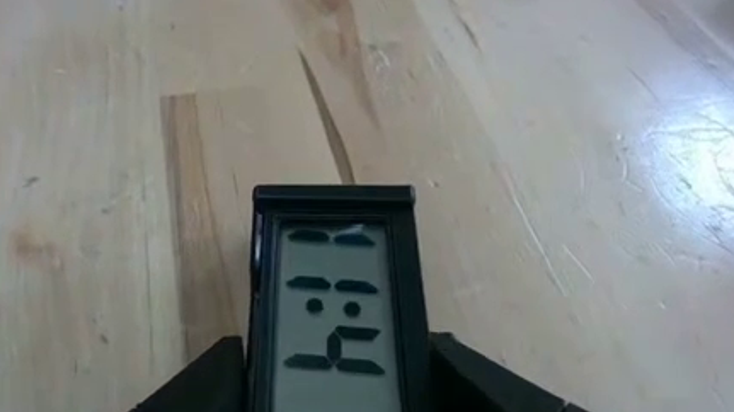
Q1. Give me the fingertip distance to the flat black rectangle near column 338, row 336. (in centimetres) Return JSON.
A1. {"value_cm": 1.0}

